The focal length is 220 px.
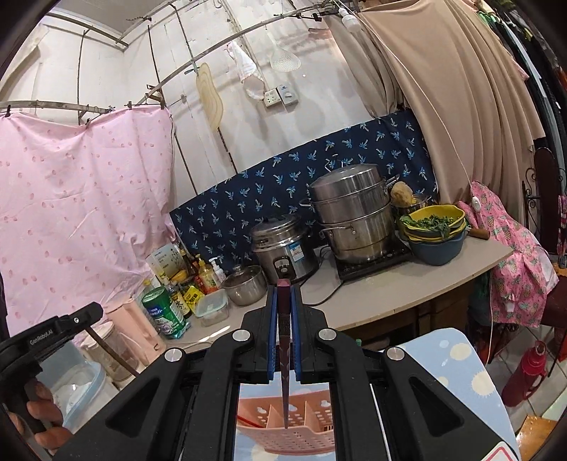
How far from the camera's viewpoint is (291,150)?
3.231 feet

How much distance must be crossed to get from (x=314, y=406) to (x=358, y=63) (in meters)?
1.330

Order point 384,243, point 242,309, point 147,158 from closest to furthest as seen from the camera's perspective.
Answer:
point 384,243, point 242,309, point 147,158

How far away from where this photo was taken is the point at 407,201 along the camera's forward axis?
2.495 feet

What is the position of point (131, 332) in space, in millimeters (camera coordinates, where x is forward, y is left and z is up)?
(557, 518, -315)

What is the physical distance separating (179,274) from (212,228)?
310 mm

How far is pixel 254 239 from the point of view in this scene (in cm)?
88.6

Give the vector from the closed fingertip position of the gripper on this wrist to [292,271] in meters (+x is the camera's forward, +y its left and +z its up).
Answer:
(0.731, -0.028, -0.092)

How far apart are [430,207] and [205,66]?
3.772 feet

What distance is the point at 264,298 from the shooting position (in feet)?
2.878

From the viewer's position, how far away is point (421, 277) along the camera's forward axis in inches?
23.25

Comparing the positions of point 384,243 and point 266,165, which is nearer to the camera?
point 384,243

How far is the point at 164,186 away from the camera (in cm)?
109.4

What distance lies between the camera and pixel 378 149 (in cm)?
93.4

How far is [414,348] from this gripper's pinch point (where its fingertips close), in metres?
0.459

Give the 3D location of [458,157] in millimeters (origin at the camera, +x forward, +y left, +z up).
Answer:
(733, -804, 376)

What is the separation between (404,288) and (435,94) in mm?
871

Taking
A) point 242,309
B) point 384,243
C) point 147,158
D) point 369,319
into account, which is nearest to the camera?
point 369,319

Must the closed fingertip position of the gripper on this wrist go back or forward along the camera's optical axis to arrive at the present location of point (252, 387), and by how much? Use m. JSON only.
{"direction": "forward", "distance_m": 0.351}

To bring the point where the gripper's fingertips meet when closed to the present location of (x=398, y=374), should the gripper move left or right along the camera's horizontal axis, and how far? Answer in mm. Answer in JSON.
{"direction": "right", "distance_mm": 33}

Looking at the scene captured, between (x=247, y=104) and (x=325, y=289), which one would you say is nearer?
(x=325, y=289)

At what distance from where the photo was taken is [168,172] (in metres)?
1.129

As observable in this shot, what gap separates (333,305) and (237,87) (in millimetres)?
1201

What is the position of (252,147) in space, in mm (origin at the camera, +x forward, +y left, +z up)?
(1111, 176, 493)

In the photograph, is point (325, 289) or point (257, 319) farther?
point (325, 289)

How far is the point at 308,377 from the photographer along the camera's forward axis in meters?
0.061

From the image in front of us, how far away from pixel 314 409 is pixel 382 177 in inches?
27.74
